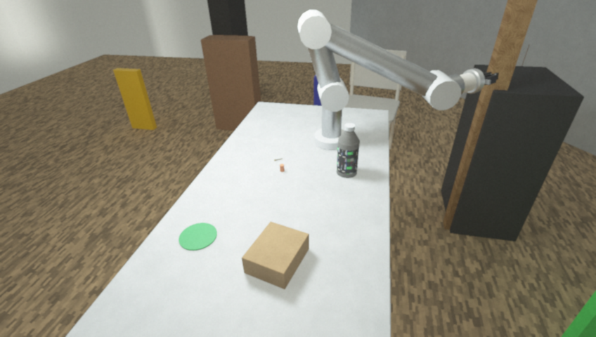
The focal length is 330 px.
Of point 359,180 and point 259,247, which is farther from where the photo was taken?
point 359,180

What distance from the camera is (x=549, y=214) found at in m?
2.216

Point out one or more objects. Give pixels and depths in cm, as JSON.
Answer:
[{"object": "bottle", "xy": [348, 152], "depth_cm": 99.4}, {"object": "coaster", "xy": [197, 236], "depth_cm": 84.1}, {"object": "box", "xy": [276, 254], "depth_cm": 72.4}]

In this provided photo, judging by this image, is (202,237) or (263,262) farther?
(202,237)

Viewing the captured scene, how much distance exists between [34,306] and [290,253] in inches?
69.47

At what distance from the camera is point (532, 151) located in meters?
1.694

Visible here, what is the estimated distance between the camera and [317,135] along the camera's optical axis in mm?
1212

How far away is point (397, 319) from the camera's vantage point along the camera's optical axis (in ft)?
5.320

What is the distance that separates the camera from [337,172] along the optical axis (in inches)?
41.64

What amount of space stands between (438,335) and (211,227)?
1273mm

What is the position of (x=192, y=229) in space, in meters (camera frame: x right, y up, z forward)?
(-0.274, -0.160, 0.863)

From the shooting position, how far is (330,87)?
3.509 ft

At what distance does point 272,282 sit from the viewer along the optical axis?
716 millimetres

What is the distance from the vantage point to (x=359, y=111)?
1462 mm

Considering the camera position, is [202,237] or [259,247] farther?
[202,237]

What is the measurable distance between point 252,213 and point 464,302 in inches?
53.46

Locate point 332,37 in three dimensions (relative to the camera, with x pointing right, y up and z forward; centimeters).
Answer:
(10.1, 39.0, 98.9)

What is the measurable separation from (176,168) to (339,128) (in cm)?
199.4
